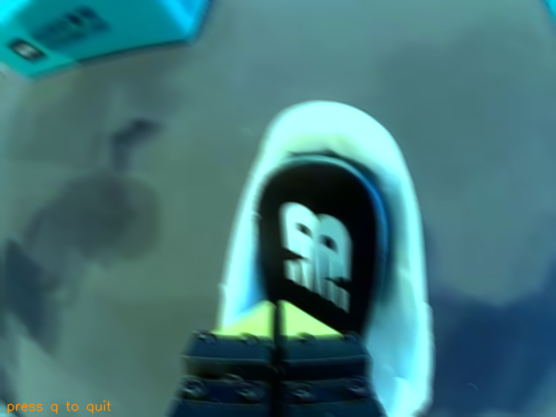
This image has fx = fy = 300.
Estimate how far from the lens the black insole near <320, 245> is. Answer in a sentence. Looking through the camera, the black insole near <320, 245> is about 12.5 cm away.
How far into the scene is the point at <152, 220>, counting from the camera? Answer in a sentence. In camera coordinates, the point at <152, 220> has a depth of 24.5 cm.
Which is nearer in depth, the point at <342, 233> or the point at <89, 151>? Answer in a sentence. Of the point at <342, 233> and the point at <89, 151>, the shallower in depth is the point at <342, 233>.
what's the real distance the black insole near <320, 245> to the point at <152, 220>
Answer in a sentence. The point at <152, 220> lies at a distance from the black insole near <320, 245> of about 17.6 cm.
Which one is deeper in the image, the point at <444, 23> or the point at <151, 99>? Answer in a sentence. Of the point at <151, 99> and the point at <444, 23>, the more distant from the viewpoint is the point at <151, 99>.
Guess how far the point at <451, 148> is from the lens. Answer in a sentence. The point at <451, 148> is at a depth of 19.6 cm.
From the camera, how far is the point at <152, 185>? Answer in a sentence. Relative to the camera, the point at <152, 185> sits at a depth of 24.9 cm.
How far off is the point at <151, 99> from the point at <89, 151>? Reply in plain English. Straight-line distance, the point at <89, 151> to the point at <151, 99>: 9.6 cm.
